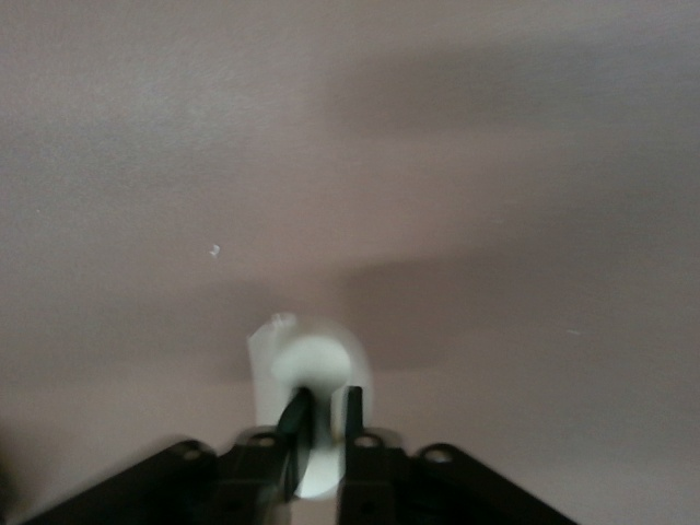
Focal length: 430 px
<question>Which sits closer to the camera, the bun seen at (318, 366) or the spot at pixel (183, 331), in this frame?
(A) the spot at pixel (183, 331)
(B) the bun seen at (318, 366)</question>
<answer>(B) the bun seen at (318, 366)</answer>
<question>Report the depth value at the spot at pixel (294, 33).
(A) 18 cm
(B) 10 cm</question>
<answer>(A) 18 cm</answer>
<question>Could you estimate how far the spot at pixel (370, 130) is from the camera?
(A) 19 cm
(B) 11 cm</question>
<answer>(A) 19 cm</answer>
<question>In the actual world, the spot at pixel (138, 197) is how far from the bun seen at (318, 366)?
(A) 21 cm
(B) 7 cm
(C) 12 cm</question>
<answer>(C) 12 cm</answer>
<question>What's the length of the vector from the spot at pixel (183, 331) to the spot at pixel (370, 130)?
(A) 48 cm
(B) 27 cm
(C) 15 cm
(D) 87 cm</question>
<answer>(C) 15 cm</answer>
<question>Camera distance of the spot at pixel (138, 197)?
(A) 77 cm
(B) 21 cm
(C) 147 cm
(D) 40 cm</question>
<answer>(B) 21 cm</answer>
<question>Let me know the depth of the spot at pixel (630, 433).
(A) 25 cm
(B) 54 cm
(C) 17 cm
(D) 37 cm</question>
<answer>(A) 25 cm</answer>
